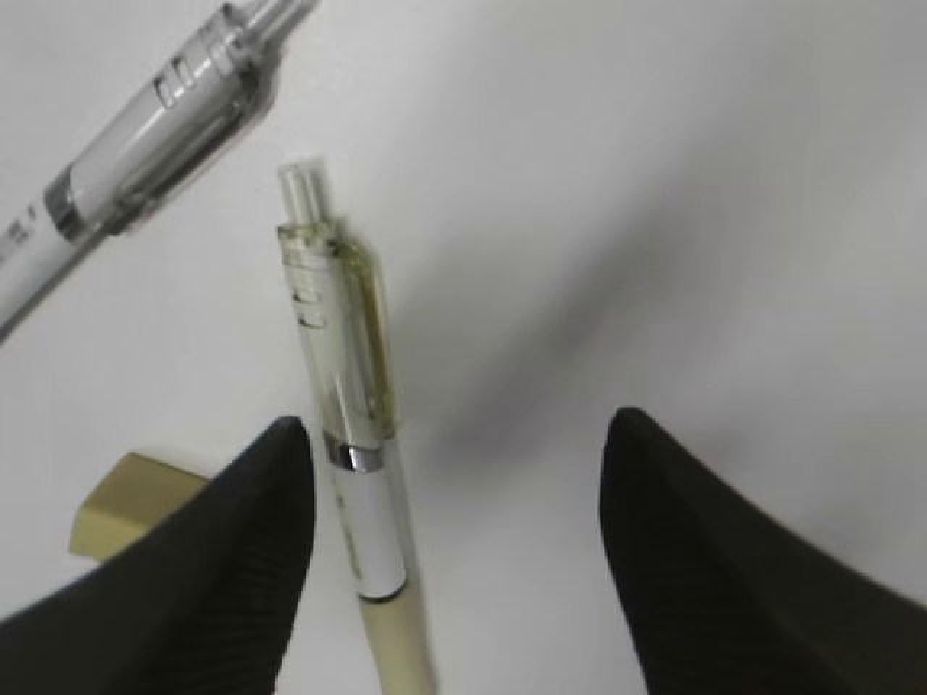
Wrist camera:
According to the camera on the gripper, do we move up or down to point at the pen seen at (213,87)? Up.
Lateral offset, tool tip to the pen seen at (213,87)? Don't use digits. Four centimetres left.
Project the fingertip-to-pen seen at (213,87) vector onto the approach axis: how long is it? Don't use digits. Three centimetres.
